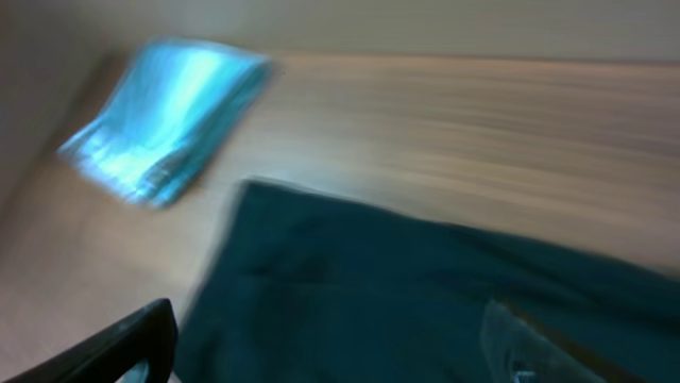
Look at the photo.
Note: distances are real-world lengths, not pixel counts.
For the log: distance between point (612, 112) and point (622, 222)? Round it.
12 cm
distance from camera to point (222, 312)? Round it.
41 cm
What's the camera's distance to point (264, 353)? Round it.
37 cm
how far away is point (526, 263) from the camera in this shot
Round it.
32 cm
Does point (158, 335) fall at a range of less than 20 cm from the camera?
Yes
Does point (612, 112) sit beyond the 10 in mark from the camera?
Yes
